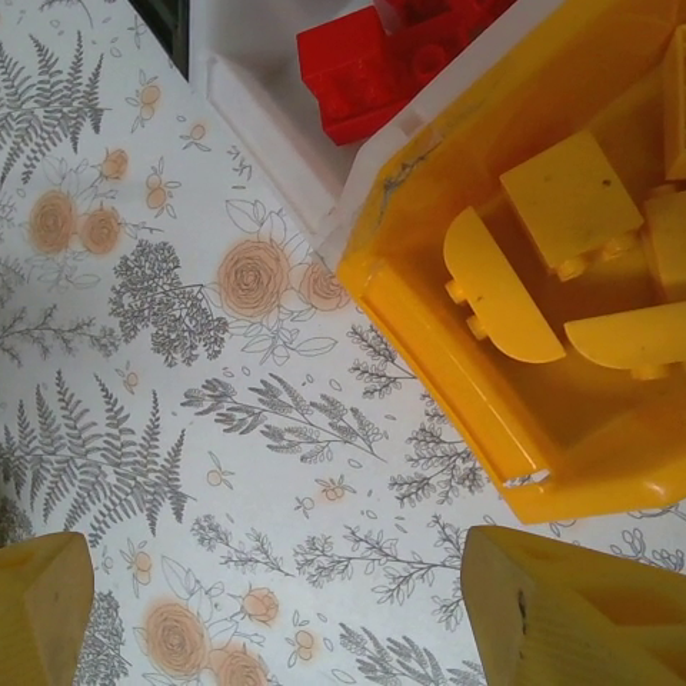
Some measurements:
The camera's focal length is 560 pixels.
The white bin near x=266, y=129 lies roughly 0.190 metres from the fingertips.
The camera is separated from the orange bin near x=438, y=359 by 0.204 metres.
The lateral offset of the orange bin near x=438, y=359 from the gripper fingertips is 0.061 metres to the right.
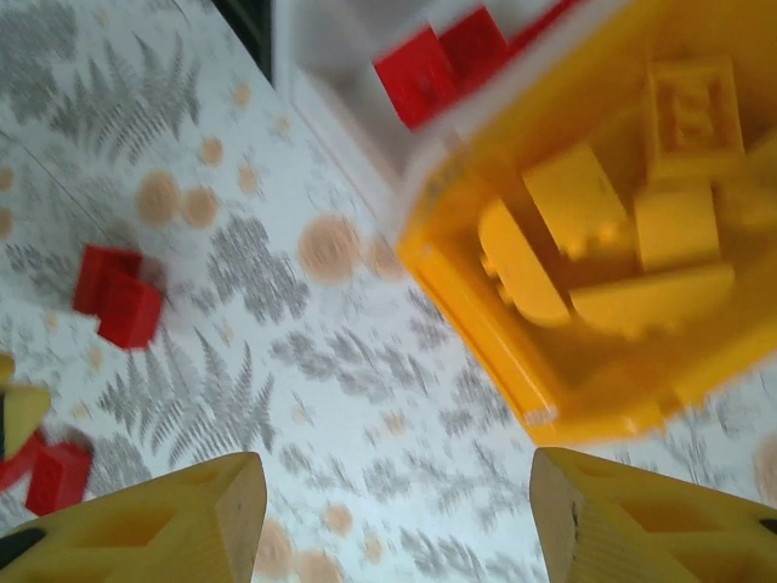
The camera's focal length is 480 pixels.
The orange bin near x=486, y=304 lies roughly 0.133 metres from the fingertips.
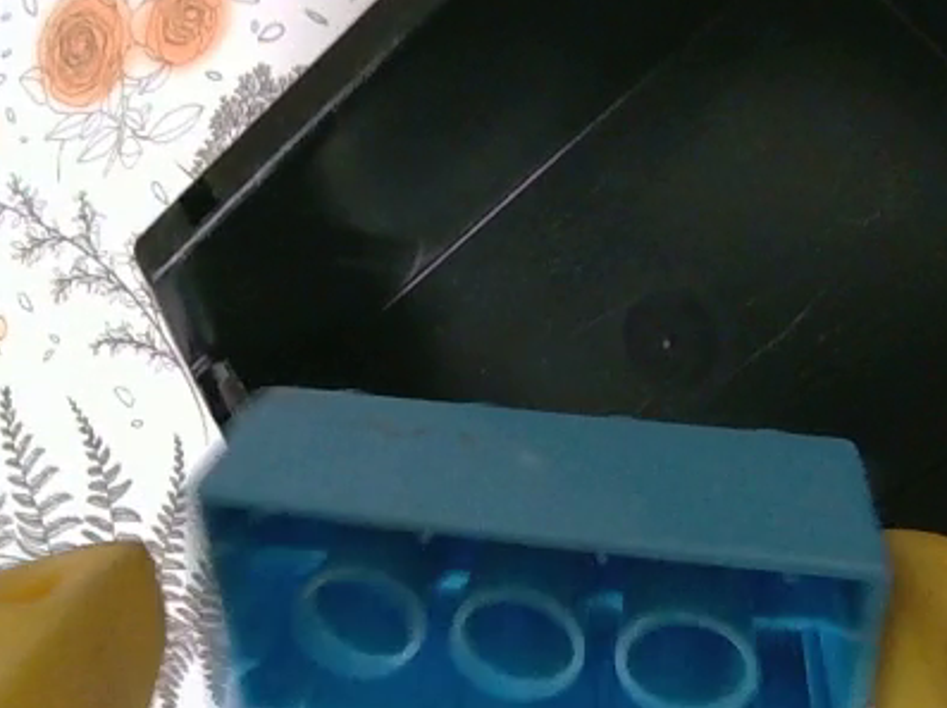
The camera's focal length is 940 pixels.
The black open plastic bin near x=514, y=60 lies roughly 0.099 metres from the fingertips.
